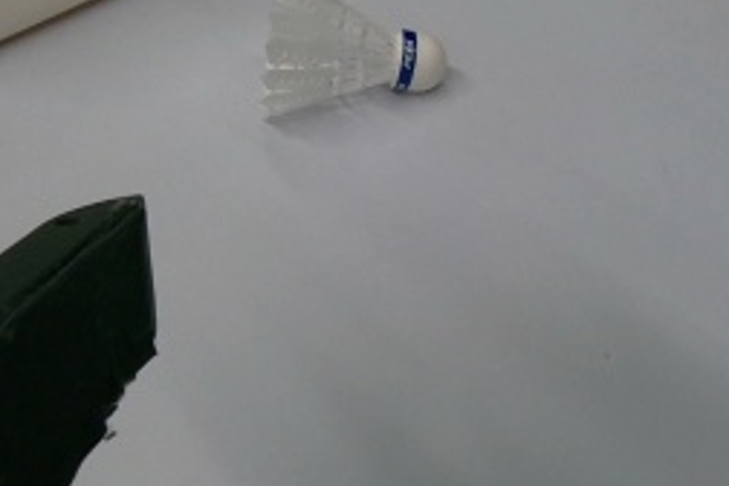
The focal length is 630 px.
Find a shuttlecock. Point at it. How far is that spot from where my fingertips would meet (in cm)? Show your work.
Where the fingertips would meet: at (445, 207), depth ≈ 11.2 cm
Shuttlecock: at (345, 59), depth ≈ 26.0 cm
Forward = object depth - fingertip depth = 26.0 - 11.2 = 14.8 cm
Right of the fingertips ≈ -2.9 cm
Down from the fingertips ≈ -5.2 cm
Total distance = √(forward² + right² + down²) = √(14.8² + (-2.9)² + (-5.2)²) = 16.0 cm
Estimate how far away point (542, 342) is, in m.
0.190
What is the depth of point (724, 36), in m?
0.287
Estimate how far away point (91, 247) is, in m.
0.074
